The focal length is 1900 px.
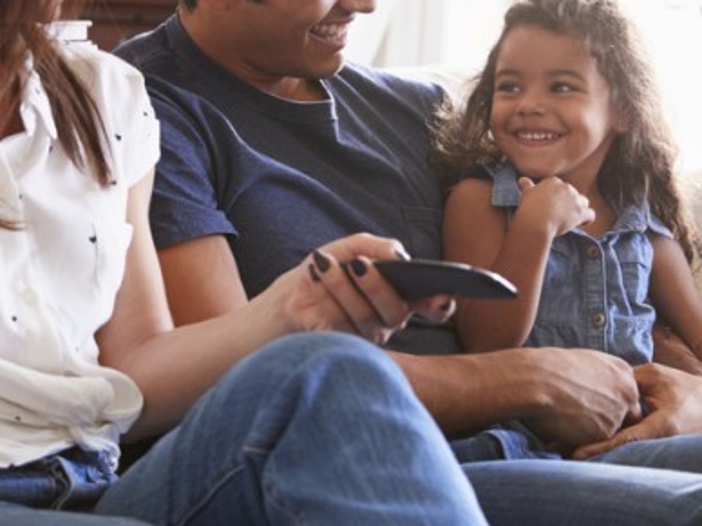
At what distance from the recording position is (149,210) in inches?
69.7

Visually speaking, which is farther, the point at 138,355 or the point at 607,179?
the point at 607,179

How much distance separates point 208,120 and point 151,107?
0.15m

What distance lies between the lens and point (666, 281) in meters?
2.16

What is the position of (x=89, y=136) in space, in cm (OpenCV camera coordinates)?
(-22, -11, 161)

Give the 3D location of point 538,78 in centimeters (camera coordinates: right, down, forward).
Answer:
(20, -20, 210)

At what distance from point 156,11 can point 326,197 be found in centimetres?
238

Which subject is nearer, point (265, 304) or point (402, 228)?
point (265, 304)

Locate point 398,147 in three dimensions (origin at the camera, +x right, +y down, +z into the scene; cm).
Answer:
(5, -13, 207)

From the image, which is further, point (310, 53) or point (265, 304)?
point (310, 53)

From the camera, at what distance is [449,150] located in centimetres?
209

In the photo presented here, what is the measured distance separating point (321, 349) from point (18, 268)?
1.05ft

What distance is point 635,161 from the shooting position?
7.01ft

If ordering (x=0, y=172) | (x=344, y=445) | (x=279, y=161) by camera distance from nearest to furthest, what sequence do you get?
(x=344, y=445)
(x=0, y=172)
(x=279, y=161)

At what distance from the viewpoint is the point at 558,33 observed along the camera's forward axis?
2109 millimetres

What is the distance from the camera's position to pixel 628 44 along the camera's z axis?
213 cm

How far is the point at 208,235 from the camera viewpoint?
1797mm

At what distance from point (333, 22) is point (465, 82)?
34cm

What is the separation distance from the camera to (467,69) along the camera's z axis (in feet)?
8.02

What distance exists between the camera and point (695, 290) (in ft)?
7.47

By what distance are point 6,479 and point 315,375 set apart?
29cm

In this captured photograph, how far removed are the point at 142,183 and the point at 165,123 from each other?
170 mm

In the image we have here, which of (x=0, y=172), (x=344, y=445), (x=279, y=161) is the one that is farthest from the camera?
(x=279, y=161)
